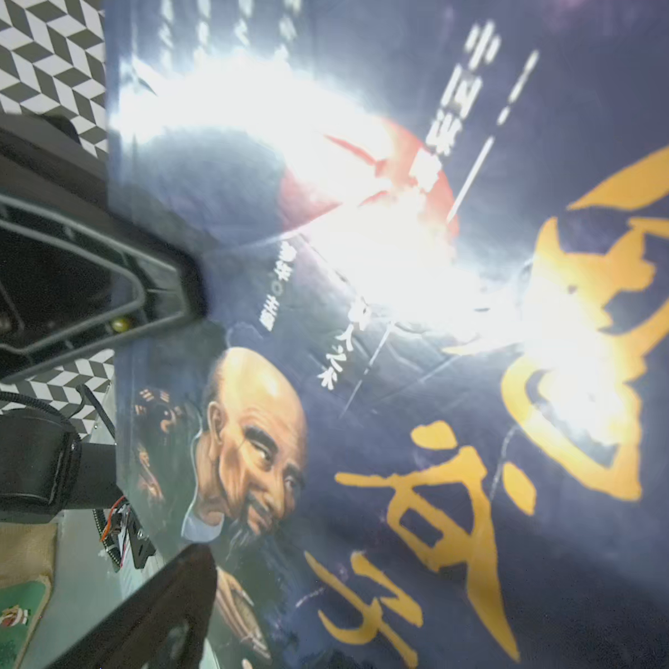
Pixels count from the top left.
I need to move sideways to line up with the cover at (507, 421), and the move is 0.9 in to the right.
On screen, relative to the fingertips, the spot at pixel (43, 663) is lower.
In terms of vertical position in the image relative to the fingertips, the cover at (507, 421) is further up.
